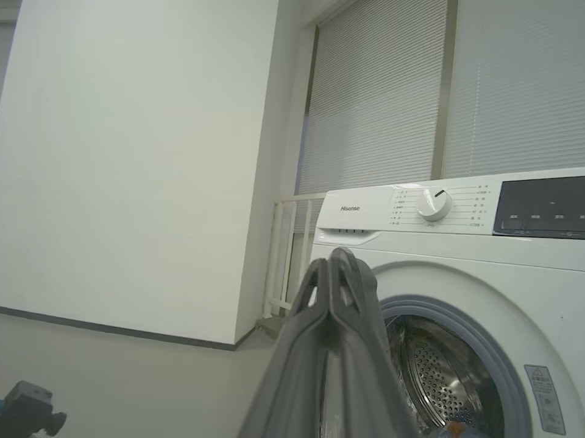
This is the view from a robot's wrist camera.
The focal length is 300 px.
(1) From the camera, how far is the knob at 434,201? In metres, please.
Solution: 0.46 m from the camera.
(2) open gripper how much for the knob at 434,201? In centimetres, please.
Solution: I'd put it at 5 cm.
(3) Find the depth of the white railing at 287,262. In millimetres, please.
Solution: 1818 mm, roughly.
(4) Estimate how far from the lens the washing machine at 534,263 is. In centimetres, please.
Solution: It's about 36 cm away.
